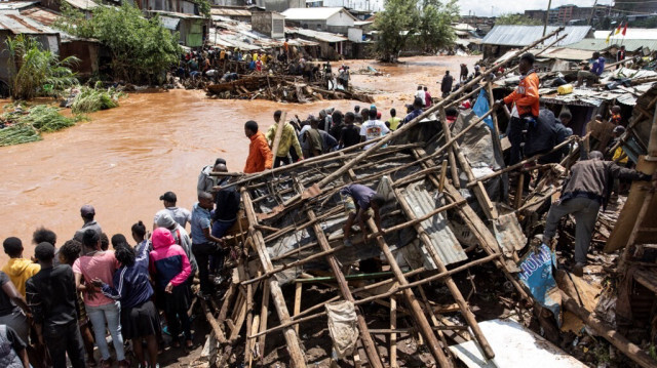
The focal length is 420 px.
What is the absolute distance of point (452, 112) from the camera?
8250mm

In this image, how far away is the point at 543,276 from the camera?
4.56 m

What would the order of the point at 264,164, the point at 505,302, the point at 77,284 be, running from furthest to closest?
the point at 264,164
the point at 505,302
the point at 77,284

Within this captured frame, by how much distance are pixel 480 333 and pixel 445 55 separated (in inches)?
2217

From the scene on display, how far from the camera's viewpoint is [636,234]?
420cm

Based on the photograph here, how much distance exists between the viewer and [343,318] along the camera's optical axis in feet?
13.2

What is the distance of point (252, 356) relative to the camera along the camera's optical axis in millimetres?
4242

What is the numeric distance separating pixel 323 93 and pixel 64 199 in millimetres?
14370

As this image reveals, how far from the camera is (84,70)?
72.2ft

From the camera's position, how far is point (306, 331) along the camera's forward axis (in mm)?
5074

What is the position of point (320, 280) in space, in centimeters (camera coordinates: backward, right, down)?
(-495, -9, 114)

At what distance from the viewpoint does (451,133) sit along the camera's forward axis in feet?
19.7

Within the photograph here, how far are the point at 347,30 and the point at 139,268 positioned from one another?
154 feet

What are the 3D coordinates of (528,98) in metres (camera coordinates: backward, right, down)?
(-6.11, 2.92, -1.24)

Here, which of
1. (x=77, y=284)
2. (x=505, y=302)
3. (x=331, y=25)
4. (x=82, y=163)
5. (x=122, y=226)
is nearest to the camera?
(x=77, y=284)

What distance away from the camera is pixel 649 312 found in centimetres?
423

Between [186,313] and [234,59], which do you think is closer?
[186,313]

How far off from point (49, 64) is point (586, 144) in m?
21.4

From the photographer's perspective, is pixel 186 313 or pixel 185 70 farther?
pixel 185 70

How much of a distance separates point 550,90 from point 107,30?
2100cm

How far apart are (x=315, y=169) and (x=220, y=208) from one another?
1.50m

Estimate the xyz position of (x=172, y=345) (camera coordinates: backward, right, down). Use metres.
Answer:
(-5.05, -1.88, 1.96)

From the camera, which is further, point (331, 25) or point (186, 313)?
point (331, 25)
